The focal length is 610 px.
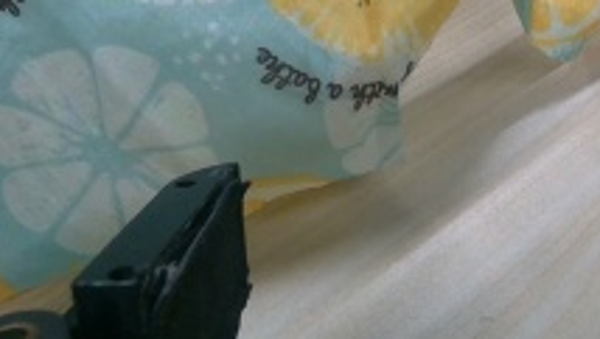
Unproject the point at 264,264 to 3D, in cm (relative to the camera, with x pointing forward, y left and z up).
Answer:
(14.7, 0.8, -2.2)

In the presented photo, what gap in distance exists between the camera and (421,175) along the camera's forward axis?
0.152 meters

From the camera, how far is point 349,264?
0.143 meters

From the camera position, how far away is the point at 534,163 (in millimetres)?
149

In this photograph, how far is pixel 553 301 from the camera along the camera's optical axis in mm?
131

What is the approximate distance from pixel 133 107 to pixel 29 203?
0.031 meters

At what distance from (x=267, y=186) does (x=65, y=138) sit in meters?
0.040

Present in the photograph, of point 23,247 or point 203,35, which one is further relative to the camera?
point 23,247

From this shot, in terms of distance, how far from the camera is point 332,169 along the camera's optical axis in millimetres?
126

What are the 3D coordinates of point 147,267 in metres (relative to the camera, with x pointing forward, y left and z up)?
(0.070, 0.016, -0.011)

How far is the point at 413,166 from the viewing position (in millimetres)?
154

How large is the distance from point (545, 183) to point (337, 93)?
66mm

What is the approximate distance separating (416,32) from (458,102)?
0.179 ft

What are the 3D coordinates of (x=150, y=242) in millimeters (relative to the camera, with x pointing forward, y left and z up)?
(76, 17, -9)

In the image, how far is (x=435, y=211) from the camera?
0.481 ft

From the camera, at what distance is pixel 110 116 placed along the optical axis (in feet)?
0.400

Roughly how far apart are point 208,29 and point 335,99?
1.02 inches

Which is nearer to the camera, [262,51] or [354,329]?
[262,51]

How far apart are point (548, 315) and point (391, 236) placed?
40mm

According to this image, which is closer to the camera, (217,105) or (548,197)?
(217,105)

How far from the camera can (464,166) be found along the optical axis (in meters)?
0.152
